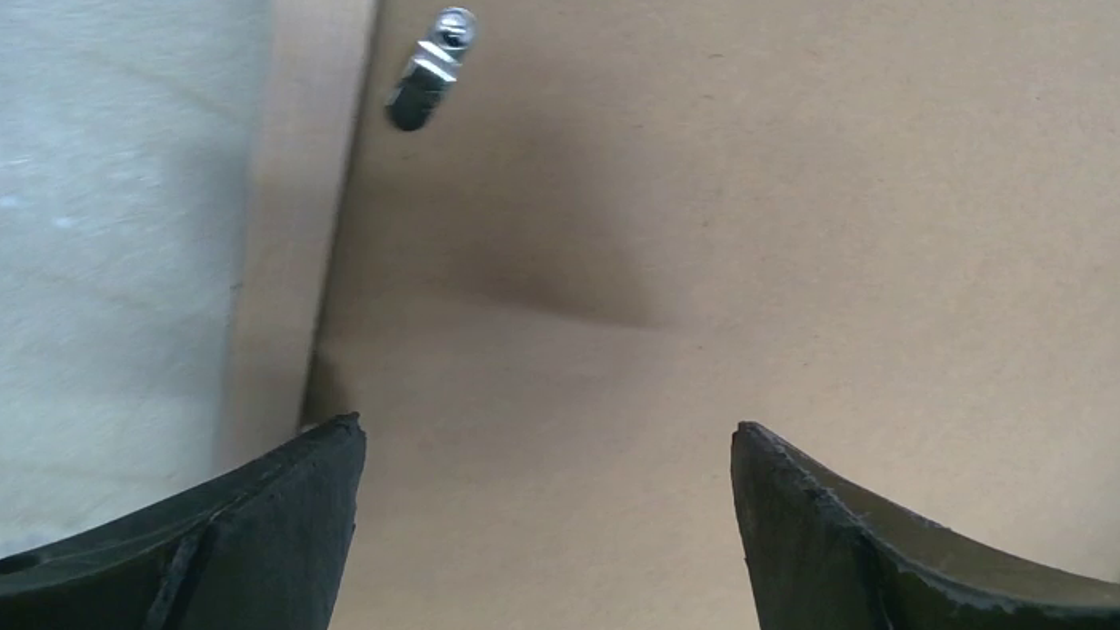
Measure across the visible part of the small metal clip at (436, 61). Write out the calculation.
Physical size: about 2.6 cm
Endpoints: (401, 130), (464, 8)
Apparent size = sqrt((464 - 401)^2 + (130 - 8)^2) = 137 px
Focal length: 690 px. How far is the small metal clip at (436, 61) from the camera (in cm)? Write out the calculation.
Distance from the camera = focal length * physical size / apparent size = 690 * 2.6 / 137 = 13.1 cm
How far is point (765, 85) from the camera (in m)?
0.153
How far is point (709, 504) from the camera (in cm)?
22.5
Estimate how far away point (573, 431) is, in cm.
18.9
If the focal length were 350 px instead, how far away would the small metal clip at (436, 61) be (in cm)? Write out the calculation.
Distance from the camera = focal length * physical size / apparent size = 350 * 2.6 / 137 = 6.6 cm
